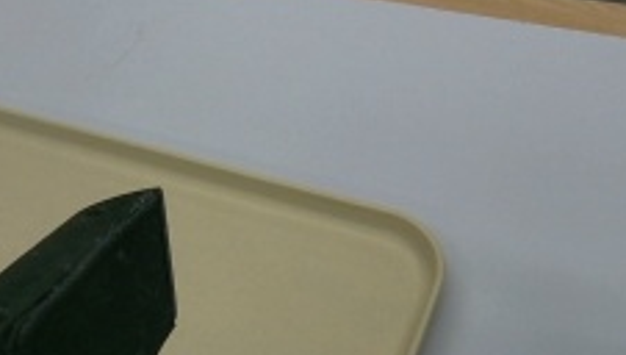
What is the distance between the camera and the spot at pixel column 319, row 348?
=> Roughly 22.8 centimeters.
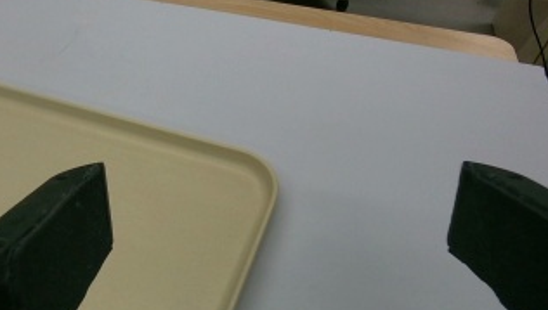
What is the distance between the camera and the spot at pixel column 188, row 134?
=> Roughly 25.7 centimeters.
